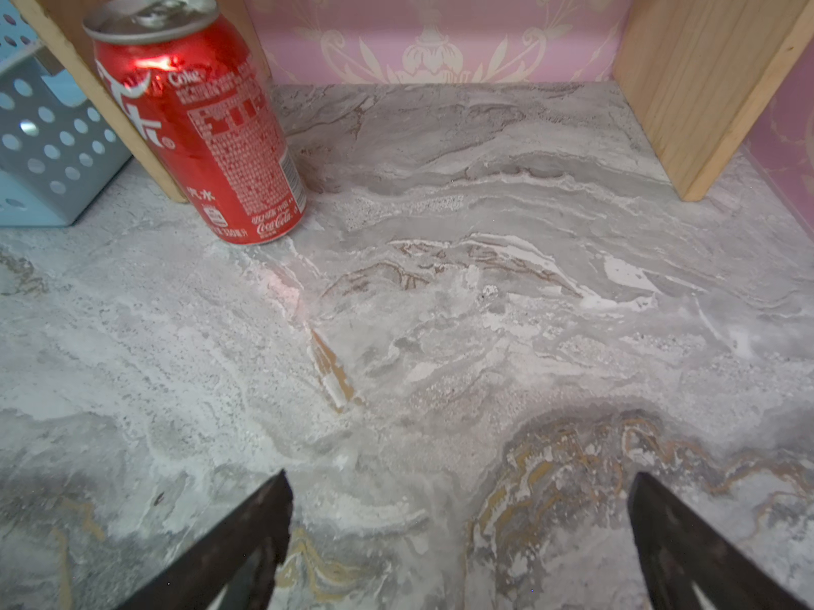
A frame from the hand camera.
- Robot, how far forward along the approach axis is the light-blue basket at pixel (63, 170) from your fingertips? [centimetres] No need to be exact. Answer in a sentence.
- The forward distance from the fingertips along the gripper's axis to the light-blue basket at pixel (63, 170) is 18 centimetres.
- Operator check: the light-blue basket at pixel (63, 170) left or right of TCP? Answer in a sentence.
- To bring the tool in line with the light-blue basket at pixel (63, 170), nudge it left.
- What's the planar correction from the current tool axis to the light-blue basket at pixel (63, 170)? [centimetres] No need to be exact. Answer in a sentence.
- To center the light-blue basket at pixel (63, 170) on the tool axis, the gripper moves 27 centimetres left and 6 centimetres up.
